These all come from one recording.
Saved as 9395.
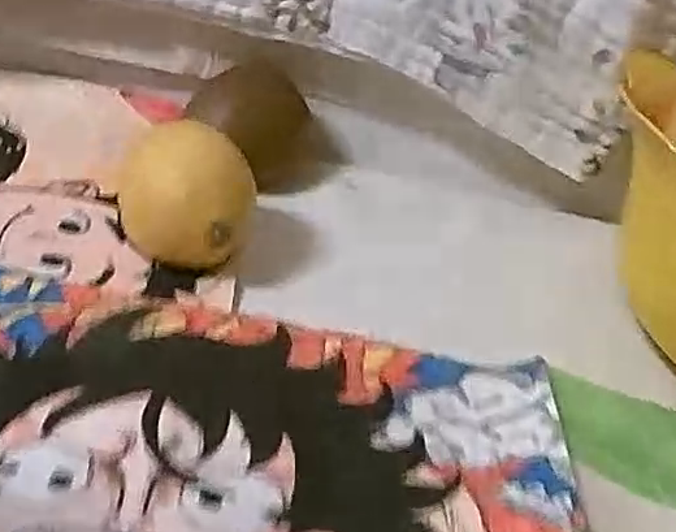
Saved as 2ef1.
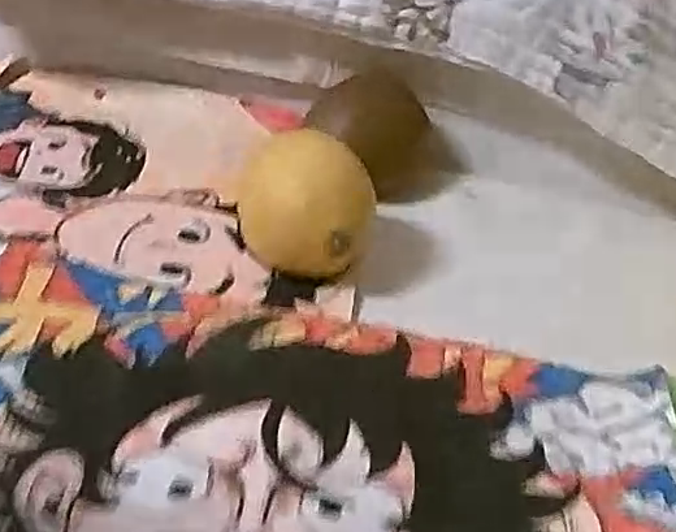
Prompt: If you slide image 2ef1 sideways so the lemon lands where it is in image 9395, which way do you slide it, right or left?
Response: Left

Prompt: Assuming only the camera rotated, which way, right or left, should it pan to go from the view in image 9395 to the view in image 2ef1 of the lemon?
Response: Left

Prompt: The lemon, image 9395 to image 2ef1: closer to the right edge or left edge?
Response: Right edge

